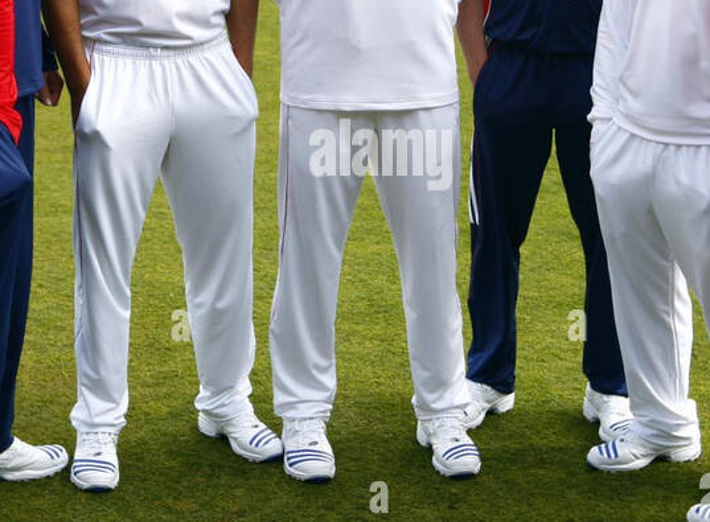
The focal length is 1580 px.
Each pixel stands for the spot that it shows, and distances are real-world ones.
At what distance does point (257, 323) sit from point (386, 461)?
1.47 metres

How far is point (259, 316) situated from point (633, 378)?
6.67 feet

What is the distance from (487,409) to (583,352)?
0.46 meters

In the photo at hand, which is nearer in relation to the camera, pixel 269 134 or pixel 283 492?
pixel 283 492

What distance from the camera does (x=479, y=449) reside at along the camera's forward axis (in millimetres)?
5816

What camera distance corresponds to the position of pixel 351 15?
5.30m

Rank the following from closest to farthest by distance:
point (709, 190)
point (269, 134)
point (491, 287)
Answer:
point (709, 190)
point (491, 287)
point (269, 134)

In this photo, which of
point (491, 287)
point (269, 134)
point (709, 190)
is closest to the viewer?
point (709, 190)

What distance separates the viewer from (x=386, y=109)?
5.39 meters

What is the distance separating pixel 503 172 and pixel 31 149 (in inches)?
68.3

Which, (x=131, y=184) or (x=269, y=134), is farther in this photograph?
(x=269, y=134)

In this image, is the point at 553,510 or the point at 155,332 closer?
the point at 553,510

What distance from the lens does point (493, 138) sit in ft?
19.3

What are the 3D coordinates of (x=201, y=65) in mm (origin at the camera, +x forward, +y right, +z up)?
(5430, -527, 673)

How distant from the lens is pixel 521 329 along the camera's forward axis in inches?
269

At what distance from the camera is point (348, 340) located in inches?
265

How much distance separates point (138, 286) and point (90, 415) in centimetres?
171

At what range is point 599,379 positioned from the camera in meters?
5.95

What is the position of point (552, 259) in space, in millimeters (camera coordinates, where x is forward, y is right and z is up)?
(7586, 947, 7)

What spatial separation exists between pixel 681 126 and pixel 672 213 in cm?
29

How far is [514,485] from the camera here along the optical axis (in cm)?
554

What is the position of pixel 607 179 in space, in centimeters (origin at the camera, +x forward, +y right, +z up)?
(529, 85, 28)

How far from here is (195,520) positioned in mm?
5278
